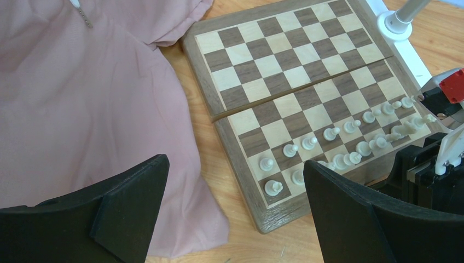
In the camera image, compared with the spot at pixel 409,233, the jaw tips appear higher.
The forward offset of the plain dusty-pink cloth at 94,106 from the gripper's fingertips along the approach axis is 7.8 cm.
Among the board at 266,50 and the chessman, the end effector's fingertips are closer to the chessman.
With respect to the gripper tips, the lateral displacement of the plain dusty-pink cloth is 13.5 cm left.
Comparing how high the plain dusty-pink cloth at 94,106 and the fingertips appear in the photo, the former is higher.
